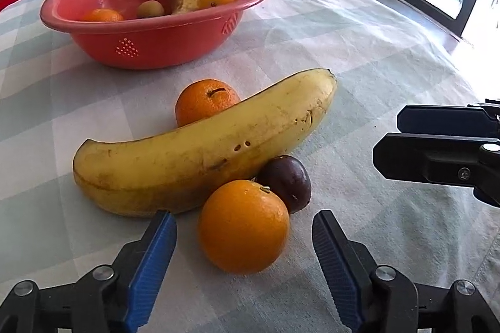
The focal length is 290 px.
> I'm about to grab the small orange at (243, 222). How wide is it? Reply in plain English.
My estimate is 3.6 cm.
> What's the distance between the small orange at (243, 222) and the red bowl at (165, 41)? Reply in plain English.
About 12.8 cm apart.
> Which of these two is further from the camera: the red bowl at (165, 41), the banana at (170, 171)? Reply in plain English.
The red bowl, it's more distant.
